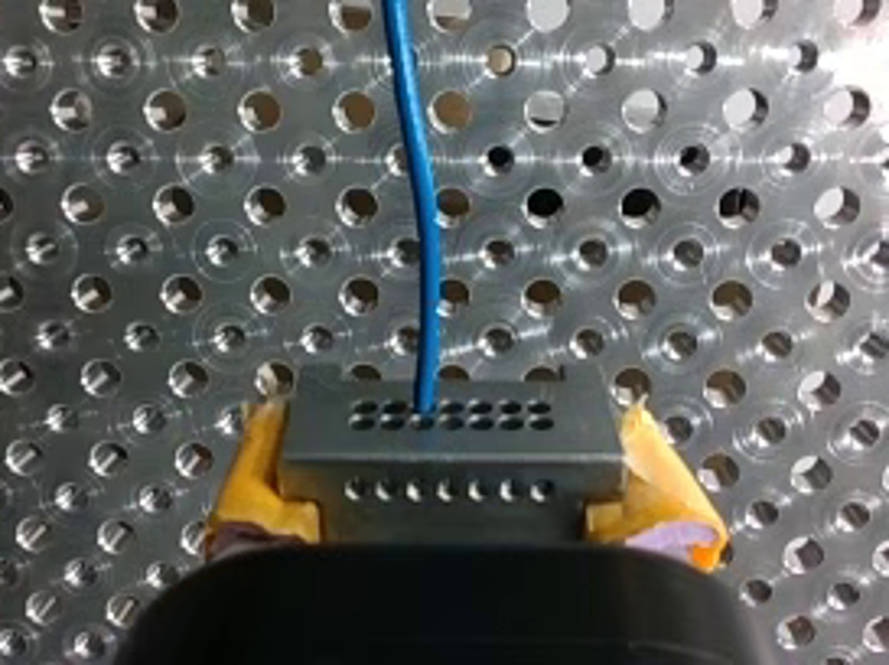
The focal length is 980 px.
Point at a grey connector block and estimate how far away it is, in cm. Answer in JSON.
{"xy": [486, 471], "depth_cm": 12.4}
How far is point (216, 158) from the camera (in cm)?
21.4
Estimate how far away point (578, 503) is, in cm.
12.6
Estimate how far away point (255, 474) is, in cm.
13.0
